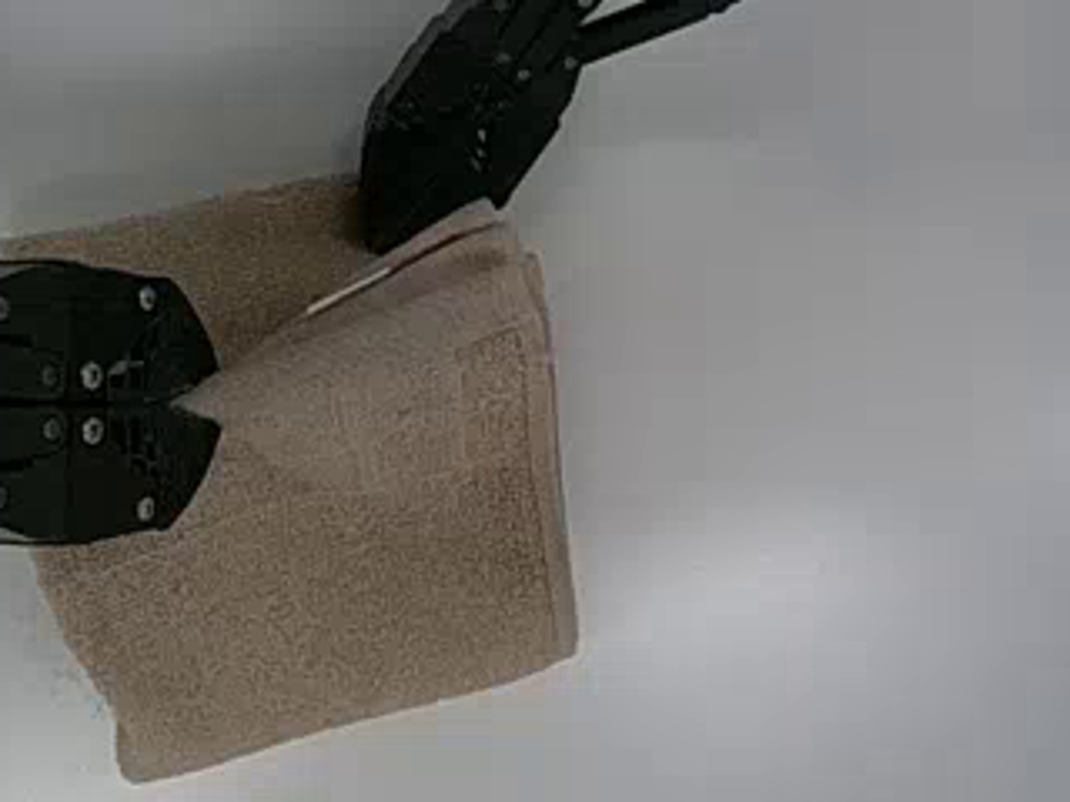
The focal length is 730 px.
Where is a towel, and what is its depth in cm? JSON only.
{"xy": [362, 569], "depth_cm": 27.0}
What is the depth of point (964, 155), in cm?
34.0
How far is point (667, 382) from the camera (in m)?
0.328
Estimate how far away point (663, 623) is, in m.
0.359
